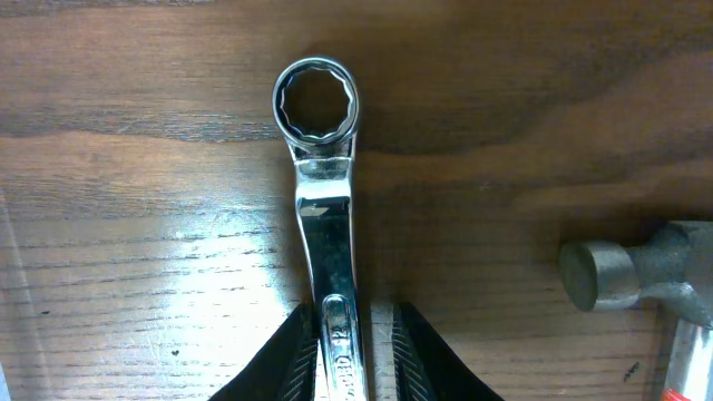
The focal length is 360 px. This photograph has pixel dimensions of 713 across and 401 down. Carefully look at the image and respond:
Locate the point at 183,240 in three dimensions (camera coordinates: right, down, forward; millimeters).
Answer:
(-44, 11, 93)

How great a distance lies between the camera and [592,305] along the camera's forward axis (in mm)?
78

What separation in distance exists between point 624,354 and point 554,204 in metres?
0.050

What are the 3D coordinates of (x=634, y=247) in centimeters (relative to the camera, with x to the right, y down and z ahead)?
(6.4, 1.1, 8.2)

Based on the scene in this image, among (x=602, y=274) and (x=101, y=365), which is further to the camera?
(x=101, y=365)

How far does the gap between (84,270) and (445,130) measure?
10.0 cm

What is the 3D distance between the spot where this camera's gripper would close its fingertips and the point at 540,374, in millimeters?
55

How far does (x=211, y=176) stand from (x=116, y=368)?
66 mm

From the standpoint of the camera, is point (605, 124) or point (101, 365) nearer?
point (605, 124)

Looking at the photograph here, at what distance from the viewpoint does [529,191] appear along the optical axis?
0.284 feet

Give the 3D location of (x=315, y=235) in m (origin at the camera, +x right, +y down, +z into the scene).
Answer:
(-0.008, 0.008, 0.079)

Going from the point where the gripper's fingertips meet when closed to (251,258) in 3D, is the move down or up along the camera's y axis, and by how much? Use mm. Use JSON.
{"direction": "up", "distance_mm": 19}

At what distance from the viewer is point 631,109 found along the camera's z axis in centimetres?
8.1

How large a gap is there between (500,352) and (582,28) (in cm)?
8.2

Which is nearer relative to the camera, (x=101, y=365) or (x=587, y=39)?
(x=587, y=39)

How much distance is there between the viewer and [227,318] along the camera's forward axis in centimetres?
9.8

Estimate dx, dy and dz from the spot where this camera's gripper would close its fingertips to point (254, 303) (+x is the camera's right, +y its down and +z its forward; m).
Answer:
(-0.026, -0.007, 0.002)

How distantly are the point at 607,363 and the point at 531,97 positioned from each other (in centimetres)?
7.7

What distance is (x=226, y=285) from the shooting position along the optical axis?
0.314 feet

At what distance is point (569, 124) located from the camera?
8.2cm

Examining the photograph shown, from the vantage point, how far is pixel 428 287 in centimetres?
9.4

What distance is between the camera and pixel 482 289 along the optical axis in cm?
9.4

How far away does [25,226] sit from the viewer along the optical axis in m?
0.093

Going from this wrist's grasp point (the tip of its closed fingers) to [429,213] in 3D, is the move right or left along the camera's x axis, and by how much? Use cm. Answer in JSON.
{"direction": "right", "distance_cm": 1.9}

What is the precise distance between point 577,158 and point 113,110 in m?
0.110
